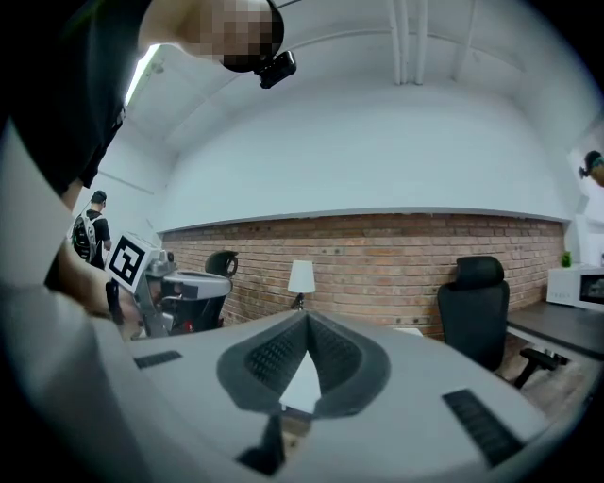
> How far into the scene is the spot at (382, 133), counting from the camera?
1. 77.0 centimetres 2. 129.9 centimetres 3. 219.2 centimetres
1
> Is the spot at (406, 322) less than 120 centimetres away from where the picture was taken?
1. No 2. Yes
2
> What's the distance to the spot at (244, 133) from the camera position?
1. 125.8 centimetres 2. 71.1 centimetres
1
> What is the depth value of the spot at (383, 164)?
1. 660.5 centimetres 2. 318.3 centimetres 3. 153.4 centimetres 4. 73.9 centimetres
4
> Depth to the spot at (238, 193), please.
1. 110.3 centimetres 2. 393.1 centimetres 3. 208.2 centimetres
1
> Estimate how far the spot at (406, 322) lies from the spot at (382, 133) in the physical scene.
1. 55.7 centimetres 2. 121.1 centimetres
2
